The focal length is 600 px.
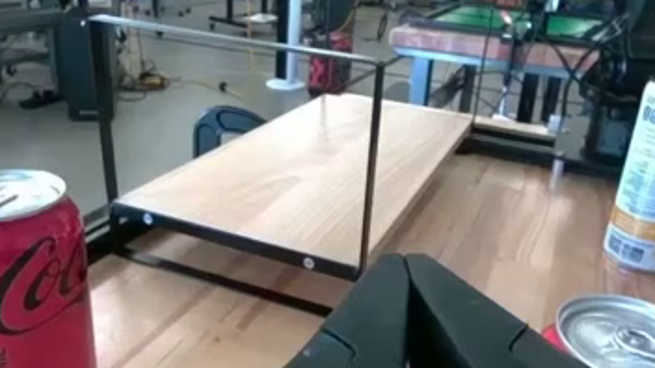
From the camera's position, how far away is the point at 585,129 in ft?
2.57

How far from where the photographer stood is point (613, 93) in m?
0.66

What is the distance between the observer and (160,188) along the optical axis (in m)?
0.48

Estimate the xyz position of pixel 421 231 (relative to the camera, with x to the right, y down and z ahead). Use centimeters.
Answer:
(8.5, 4.3, 54.5)

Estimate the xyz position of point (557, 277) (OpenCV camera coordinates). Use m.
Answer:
(0.186, 0.076, 0.480)

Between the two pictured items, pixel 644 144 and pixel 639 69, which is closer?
pixel 644 144

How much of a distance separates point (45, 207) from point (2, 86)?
13.256 ft

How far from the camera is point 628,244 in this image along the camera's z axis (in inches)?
19.64

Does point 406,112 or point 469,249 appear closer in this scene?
point 469,249

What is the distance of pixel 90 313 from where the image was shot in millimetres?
306

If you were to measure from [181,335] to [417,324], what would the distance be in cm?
32.7

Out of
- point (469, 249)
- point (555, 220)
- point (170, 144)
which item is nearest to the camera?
point (469, 249)

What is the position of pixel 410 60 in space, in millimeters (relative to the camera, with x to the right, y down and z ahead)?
(263, -392, 1899)

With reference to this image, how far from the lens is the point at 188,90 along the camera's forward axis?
3.87 m

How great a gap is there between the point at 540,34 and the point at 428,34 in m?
0.34

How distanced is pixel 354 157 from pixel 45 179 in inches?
13.03

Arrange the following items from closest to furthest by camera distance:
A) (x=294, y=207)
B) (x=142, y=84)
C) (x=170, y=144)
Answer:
1. (x=294, y=207)
2. (x=170, y=144)
3. (x=142, y=84)

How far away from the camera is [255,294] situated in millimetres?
434

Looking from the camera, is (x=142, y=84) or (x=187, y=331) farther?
(x=142, y=84)

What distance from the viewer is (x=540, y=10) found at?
184.4cm

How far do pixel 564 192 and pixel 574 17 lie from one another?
1.63m

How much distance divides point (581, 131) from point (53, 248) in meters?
0.69

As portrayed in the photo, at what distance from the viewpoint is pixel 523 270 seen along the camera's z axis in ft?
1.61
